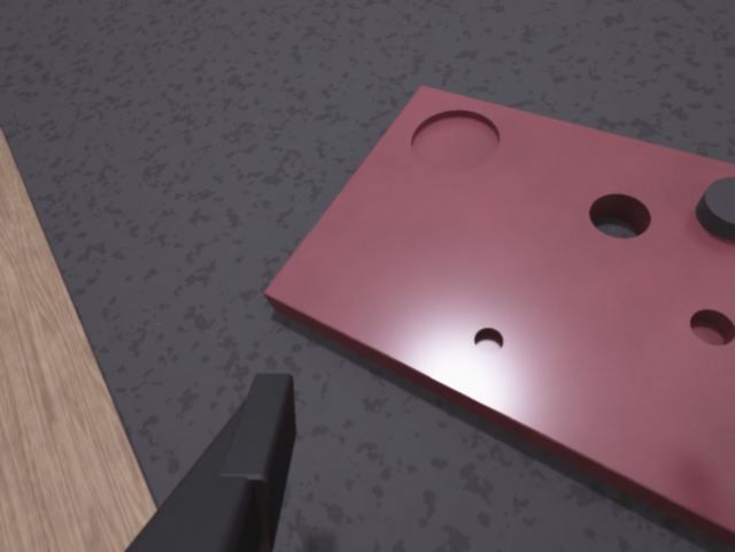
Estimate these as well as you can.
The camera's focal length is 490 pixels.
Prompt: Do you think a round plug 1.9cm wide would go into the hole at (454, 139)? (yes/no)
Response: Yes

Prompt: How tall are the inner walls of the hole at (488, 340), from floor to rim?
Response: 0.6cm

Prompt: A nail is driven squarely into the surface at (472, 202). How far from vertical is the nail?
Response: 0°

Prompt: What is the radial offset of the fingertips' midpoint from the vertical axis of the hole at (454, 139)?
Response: 12.9cm

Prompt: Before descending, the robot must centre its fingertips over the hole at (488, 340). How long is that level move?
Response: 3.5cm

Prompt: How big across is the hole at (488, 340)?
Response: 1.0cm

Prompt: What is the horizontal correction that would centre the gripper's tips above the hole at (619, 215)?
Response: 9.4cm

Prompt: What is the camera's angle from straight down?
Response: 33°

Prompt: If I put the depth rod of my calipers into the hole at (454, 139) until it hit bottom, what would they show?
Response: 0.4cm

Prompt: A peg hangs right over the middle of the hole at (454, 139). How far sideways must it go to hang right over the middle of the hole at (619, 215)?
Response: 7.3cm

